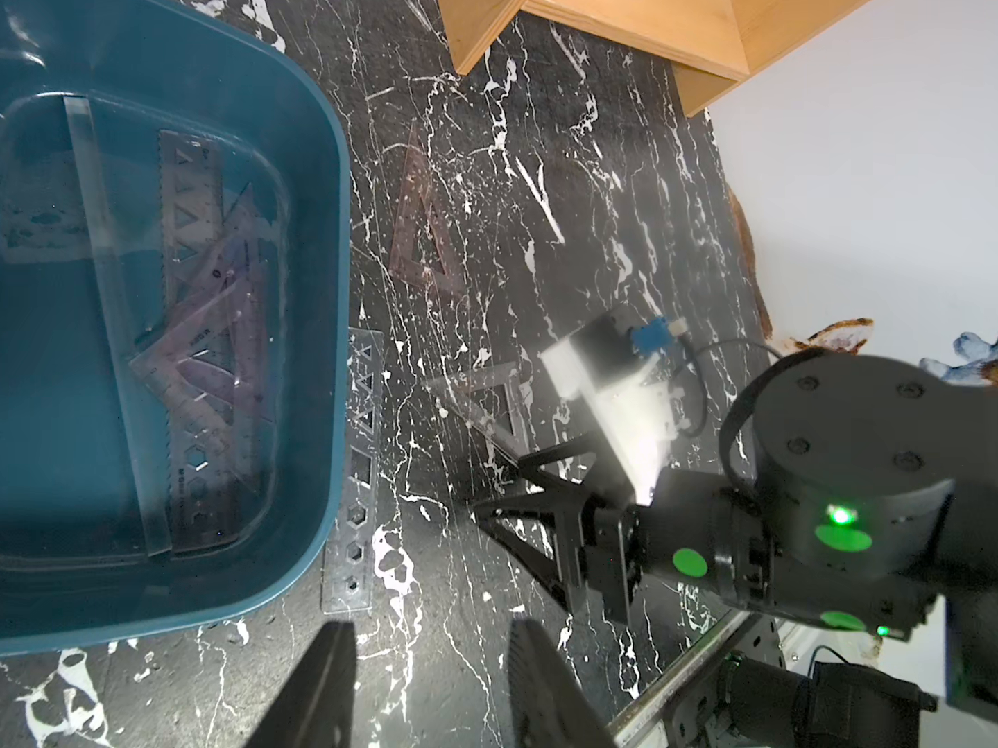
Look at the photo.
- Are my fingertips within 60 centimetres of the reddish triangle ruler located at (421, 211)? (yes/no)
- Yes
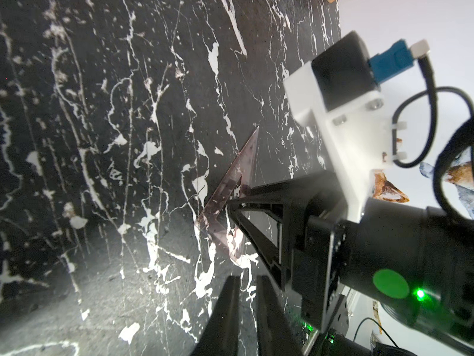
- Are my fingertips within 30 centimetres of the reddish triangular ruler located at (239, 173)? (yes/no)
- Yes
